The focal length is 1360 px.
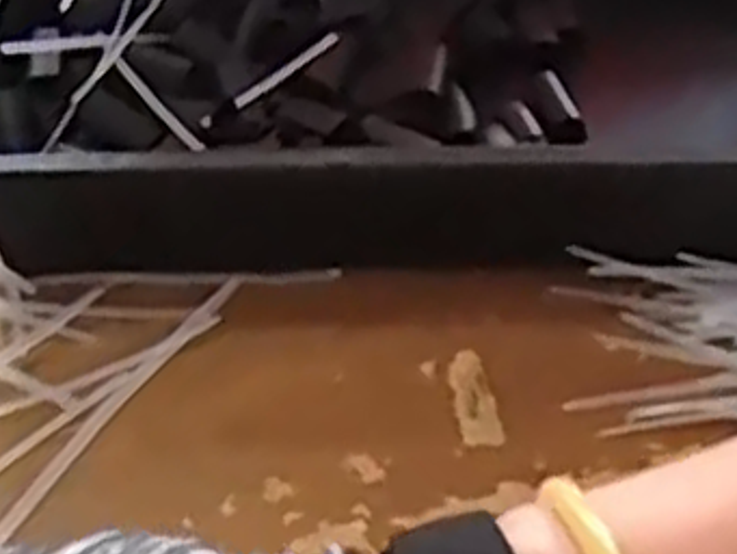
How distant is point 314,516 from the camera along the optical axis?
439 millimetres

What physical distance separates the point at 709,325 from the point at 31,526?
9.39 inches

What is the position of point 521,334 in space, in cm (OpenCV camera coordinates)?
(5.5, 2.1, 48.7)

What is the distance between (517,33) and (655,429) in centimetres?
21.0

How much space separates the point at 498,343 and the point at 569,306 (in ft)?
0.105

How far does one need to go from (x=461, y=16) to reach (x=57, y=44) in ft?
0.562

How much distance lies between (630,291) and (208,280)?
0.513ft

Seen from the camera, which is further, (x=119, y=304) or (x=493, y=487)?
(x=119, y=304)

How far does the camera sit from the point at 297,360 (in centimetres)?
48.5

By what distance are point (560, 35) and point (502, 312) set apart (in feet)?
0.502

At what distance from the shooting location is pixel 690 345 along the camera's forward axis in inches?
18.73

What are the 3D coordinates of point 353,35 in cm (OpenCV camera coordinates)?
(-0.6, -9.9, 55.8)

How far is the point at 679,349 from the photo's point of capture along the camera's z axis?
0.476 metres

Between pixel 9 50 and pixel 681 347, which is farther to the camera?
pixel 9 50

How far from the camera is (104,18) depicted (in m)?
0.551

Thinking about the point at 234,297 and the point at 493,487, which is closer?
the point at 493,487

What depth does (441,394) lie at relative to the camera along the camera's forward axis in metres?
0.472

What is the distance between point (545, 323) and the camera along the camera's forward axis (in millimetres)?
490

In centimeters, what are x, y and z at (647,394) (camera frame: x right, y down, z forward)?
(9.6, 4.1, 46.6)

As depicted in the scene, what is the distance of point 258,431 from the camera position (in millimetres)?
462

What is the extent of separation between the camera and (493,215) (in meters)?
0.491
